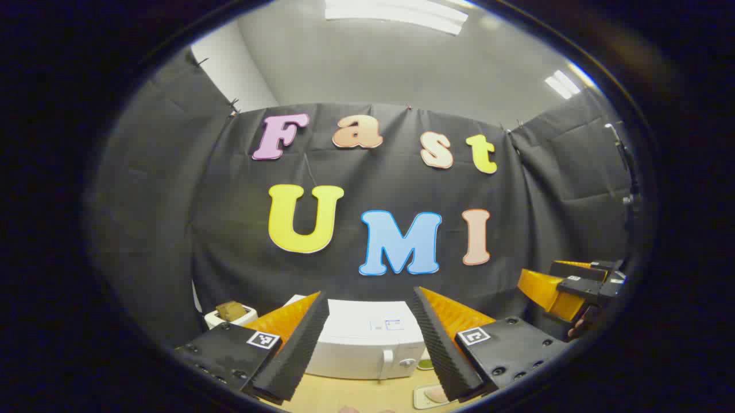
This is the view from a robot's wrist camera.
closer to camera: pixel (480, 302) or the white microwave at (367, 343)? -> It's the white microwave at (367, 343).
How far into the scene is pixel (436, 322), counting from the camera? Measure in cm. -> About 8.9 cm from the camera.
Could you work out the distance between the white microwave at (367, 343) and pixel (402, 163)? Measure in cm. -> I'd say 85.4 cm.
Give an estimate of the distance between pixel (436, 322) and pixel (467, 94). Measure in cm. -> Around 259.3 cm, point to point.
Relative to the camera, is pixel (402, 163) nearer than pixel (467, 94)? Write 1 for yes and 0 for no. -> 1
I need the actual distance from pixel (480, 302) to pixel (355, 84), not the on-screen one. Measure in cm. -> I'd say 267.5 cm.
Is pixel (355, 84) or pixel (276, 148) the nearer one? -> The nearer one is pixel (276, 148).
